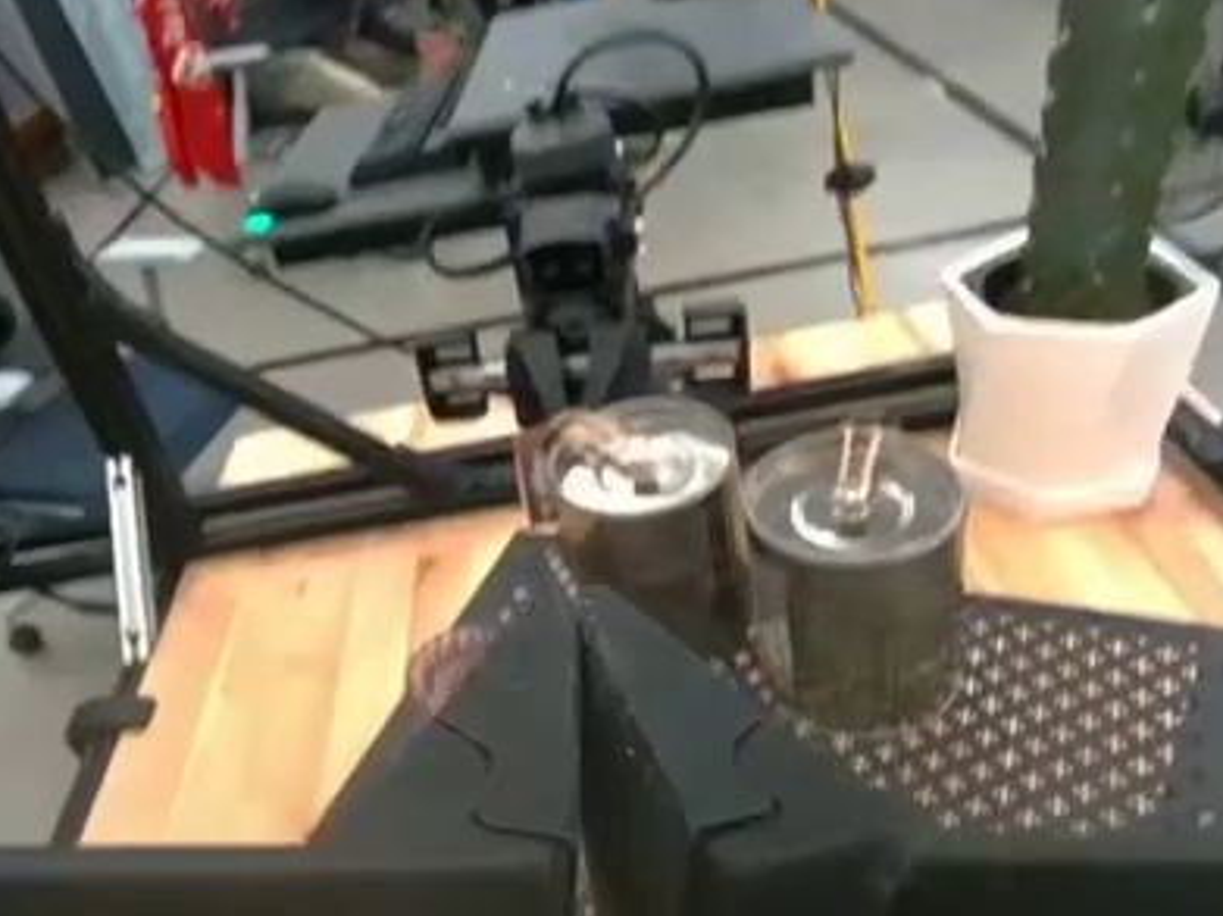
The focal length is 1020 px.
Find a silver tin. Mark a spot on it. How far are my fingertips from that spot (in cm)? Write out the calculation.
Where the fingertips would meet: pixel (574, 634), depth ≈ 10.9 cm
Silver tin: pixel (849, 495), depth ≈ 36.3 cm
Ahead = object depth − fingertip depth = 36.3 − 10.9 = 25.4 cm
Right of the fingertips ≈ 12.3 cm
Down from the fingertips ≈ -0.6 cm
Distance = √(ahead² + right² + down²) = √(25.4² + 12.3² + (-0.6)²) = 28.2 cm
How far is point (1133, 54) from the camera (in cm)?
48.9
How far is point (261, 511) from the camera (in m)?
0.83
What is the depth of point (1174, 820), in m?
0.33
